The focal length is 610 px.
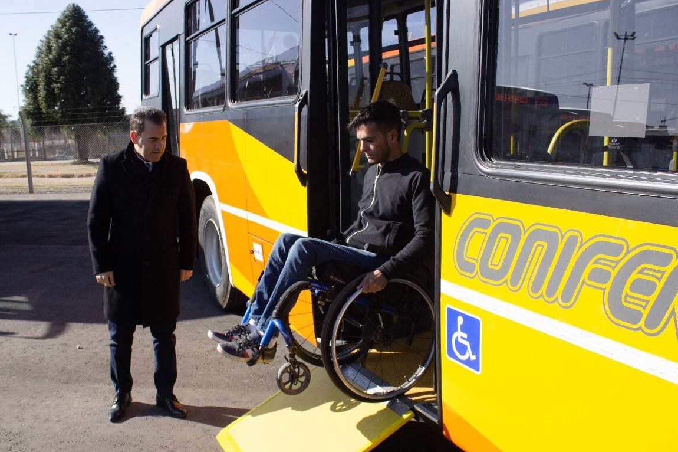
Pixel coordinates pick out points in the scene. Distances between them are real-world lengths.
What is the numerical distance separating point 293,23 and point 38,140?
2392 cm

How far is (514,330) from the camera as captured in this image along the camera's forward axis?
218cm

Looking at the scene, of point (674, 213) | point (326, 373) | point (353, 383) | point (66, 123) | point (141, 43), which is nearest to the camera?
point (674, 213)

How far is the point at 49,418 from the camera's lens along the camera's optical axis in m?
3.72

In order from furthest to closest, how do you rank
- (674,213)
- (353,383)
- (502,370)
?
(353,383) > (502,370) > (674,213)

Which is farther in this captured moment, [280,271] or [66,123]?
[66,123]

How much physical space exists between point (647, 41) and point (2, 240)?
993 cm

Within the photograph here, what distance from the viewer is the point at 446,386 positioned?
261 centimetres

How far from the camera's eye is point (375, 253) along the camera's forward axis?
10.3ft

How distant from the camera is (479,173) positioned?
2.33 metres

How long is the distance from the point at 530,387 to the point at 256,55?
118 inches

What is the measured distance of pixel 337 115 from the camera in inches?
136

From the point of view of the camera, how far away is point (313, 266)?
3.11m

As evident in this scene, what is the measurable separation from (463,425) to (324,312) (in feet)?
3.50

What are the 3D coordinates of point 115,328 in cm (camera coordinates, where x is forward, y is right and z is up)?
(360, -133, -61)

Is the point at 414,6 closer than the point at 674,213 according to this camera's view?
No

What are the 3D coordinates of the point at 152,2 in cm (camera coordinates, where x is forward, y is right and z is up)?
(707, -216, 259)

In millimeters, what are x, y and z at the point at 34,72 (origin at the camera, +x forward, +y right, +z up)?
(29518, -14774, 7421)

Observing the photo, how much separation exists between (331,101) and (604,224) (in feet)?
6.36

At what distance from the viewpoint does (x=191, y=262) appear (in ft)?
12.2

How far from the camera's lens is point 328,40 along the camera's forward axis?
11.3 feet

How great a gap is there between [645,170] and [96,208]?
2.74 metres

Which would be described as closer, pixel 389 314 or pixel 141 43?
pixel 389 314
